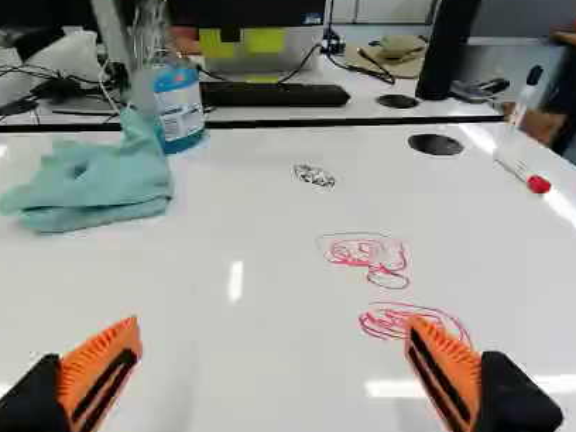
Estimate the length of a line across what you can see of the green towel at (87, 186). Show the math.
Real span ≈ 20.0 cm
Opposite edges: (20, 217), (162, 153)
Apparent span = sqrt((162 - 20)^2 + (217 - 153)^2) = 156 px
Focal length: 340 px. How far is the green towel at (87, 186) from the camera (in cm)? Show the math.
Distance = focal length * real span / apparent span = 340 * 20.0 / 156 = 43.6 cm
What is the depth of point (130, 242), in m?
0.381
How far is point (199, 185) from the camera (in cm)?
47.7
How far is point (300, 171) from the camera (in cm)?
51.0
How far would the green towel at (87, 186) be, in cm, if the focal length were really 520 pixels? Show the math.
Distance = focal length * real span / apparent span = 520 * 20.0 / 156 = 66.7 cm
